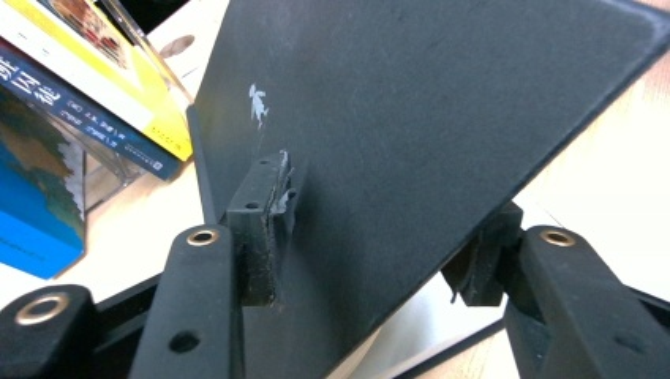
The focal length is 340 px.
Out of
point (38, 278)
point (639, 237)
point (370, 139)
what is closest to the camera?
point (370, 139)

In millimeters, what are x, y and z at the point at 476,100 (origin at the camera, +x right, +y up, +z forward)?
(27, 17, 64)

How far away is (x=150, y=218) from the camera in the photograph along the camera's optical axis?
238mm

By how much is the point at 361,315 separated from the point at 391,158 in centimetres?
3.7

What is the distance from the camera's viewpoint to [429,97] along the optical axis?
0.242 ft

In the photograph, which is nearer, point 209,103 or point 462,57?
point 462,57

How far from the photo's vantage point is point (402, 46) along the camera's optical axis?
82mm

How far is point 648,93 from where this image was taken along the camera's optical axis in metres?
0.188

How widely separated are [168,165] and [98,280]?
87mm

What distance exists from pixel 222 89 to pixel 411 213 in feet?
0.633

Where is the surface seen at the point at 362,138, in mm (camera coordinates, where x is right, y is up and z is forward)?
(7, 13, 89)

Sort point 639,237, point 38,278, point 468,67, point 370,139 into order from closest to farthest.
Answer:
point 468,67 → point 370,139 → point 639,237 → point 38,278

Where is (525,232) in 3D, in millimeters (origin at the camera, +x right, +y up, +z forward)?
(43, -10, 76)

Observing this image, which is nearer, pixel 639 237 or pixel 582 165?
pixel 639 237

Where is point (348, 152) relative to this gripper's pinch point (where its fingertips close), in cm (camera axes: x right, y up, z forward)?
(-0.1, 0.5, -1.5)

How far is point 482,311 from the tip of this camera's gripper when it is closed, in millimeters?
91

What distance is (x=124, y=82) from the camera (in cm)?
22.7

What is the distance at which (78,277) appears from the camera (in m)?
0.224

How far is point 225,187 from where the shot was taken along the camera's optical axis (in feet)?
0.620

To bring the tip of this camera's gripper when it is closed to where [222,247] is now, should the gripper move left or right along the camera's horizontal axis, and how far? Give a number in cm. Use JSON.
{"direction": "left", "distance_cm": 2.9}

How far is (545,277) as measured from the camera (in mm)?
63

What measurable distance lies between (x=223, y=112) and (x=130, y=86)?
0.252ft

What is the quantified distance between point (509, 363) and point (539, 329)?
7.9 cm

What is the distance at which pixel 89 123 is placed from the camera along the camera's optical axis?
20.2 centimetres

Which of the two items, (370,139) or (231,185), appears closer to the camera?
(370,139)

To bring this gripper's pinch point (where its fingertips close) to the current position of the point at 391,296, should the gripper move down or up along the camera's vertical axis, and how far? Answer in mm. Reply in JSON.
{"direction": "down", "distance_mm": 28}

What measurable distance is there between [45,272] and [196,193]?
0.106 metres
